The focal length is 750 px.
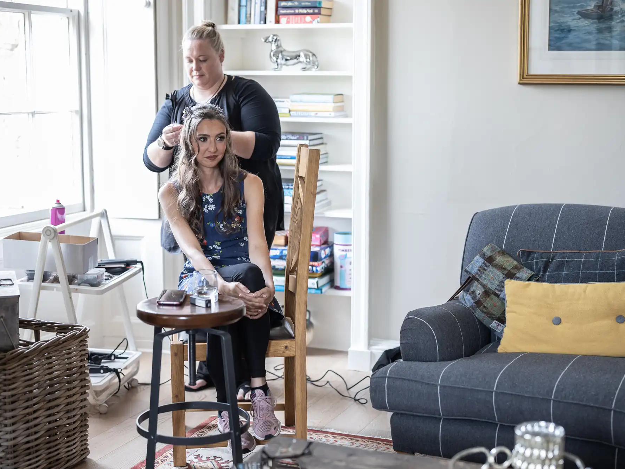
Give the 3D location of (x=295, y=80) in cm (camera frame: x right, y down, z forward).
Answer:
(-9, -79, 386)

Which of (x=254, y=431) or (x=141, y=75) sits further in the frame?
(x=141, y=75)

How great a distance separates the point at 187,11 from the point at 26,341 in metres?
1.84

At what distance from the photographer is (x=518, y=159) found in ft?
10.9

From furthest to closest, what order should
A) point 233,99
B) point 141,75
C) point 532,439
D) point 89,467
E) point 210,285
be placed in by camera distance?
point 141,75 → point 233,99 → point 89,467 → point 210,285 → point 532,439

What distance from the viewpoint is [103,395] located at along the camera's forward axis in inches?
118

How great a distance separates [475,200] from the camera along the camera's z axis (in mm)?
3393

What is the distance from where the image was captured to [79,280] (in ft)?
9.82

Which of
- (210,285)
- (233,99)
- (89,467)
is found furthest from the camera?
(233,99)

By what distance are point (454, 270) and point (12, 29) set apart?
224cm

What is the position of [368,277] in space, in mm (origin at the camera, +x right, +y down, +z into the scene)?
(262, 202, 3504)

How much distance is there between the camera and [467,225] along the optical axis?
342 centimetres

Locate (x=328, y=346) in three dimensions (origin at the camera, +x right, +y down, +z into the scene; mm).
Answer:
(84, 582, 3888)

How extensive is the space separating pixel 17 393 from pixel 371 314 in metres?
1.78

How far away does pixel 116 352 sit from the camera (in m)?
3.52

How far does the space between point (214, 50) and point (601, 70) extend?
5.28ft

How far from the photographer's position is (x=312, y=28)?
3.66 meters

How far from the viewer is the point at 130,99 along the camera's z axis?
143 inches

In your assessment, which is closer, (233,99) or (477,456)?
(477,456)

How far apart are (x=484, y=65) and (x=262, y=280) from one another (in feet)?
4.93

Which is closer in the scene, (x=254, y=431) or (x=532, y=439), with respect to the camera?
(x=532, y=439)

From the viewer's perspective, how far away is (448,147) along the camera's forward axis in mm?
3394

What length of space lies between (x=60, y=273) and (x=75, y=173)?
3.23 ft
